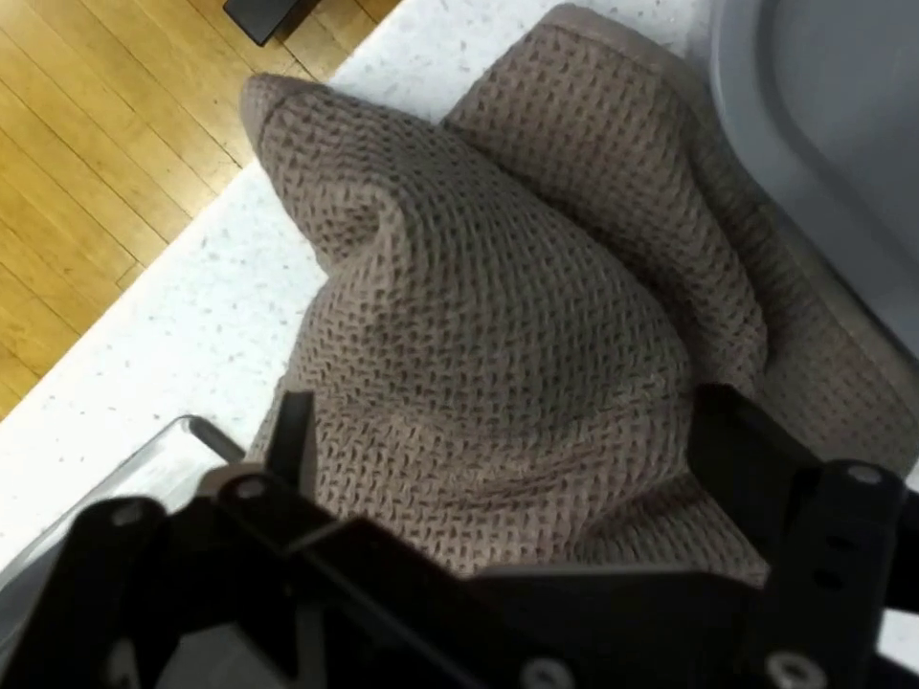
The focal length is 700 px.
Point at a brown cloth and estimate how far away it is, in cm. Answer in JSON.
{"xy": [568, 276], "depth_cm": 17.3}
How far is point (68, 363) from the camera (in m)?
0.245
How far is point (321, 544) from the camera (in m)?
0.093
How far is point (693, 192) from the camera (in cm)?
18.6
